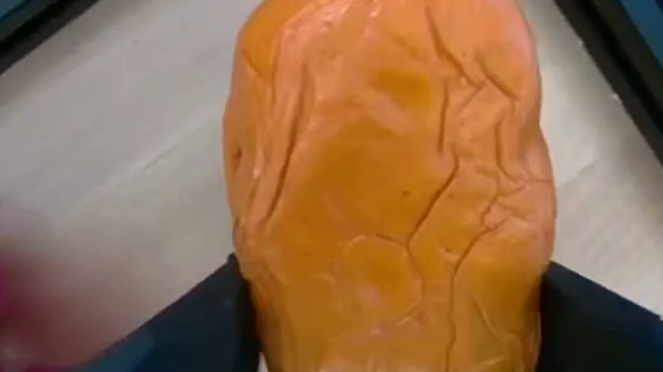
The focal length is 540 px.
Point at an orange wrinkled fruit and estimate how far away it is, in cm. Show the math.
Position in the image: (388, 170)
Endpoints: (230, 207), (551, 175)
Apparent span = √((551 - 230)² + (207 - 175)²) = 323 px
Actual span ≈ 5.0 cm
Depth = focal length × actual span / apparent span = 540 × 5.0 / 323 = 8.4 cm
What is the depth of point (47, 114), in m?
0.117
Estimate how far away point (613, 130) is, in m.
0.128
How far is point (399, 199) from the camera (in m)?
0.079
